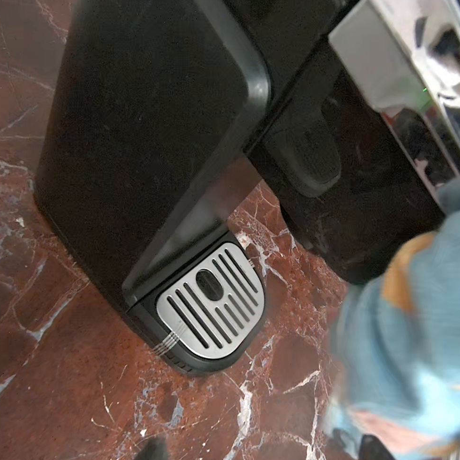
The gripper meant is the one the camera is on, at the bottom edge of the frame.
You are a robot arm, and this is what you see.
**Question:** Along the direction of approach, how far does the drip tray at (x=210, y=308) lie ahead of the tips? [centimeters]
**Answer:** 15.6

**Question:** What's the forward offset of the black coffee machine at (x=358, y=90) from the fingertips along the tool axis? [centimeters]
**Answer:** 5.1

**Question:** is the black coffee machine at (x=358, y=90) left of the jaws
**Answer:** nope

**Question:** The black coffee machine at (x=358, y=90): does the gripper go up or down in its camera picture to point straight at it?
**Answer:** up

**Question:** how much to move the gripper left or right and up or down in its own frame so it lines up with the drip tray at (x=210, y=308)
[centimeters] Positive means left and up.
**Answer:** (4.3, -5.3)

